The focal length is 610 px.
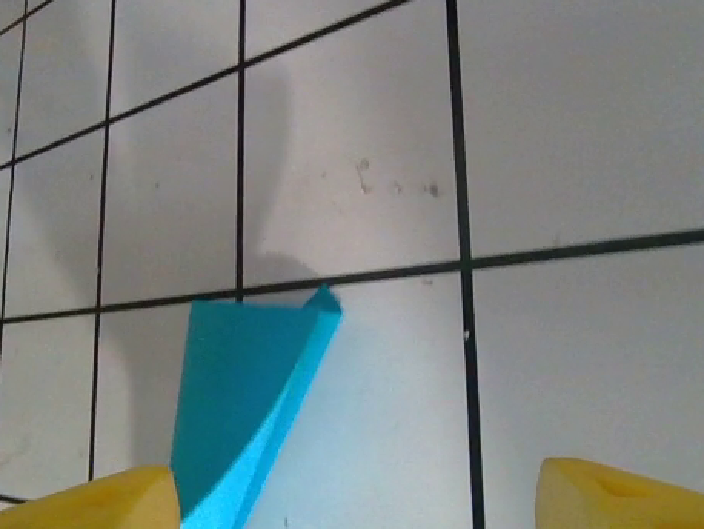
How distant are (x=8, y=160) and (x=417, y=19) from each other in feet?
0.957

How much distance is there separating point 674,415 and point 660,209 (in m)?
0.054

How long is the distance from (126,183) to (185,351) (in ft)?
0.344

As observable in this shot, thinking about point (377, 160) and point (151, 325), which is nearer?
point (377, 160)

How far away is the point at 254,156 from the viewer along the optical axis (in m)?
0.254

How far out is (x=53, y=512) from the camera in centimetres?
7.4

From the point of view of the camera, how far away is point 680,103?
0.165 m

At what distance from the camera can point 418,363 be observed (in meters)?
0.199

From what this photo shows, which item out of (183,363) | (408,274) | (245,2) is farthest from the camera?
(245,2)

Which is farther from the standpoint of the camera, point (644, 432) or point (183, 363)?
point (183, 363)

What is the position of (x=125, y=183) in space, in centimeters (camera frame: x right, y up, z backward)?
(-11.4, 4.1, -30.4)

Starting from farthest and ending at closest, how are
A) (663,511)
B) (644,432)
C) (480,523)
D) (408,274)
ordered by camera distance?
1. (408,274)
2. (480,523)
3. (644,432)
4. (663,511)

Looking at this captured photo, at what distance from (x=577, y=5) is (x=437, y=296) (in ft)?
0.322

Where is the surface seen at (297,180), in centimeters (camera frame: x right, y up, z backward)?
(-2.2, 3.3, -23.9)

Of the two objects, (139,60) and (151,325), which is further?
(139,60)

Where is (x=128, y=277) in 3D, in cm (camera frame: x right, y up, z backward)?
(-10.9, -0.6, -29.3)

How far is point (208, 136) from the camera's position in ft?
0.893

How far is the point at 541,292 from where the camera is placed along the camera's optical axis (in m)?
0.179

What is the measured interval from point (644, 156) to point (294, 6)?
0.508ft

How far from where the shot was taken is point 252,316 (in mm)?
228

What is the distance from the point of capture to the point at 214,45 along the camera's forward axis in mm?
278

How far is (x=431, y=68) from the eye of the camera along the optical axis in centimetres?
21.1
